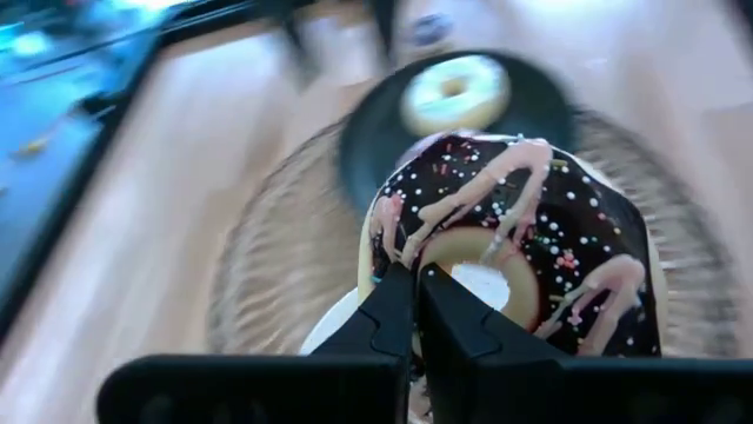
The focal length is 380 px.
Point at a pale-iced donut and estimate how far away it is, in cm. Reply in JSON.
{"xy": [455, 95], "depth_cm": 31.8}
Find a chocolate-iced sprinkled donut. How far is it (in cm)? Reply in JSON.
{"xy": [492, 201], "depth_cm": 11.0}
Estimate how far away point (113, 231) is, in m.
0.440
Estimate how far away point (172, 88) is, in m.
0.564
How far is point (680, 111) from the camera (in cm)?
28.8
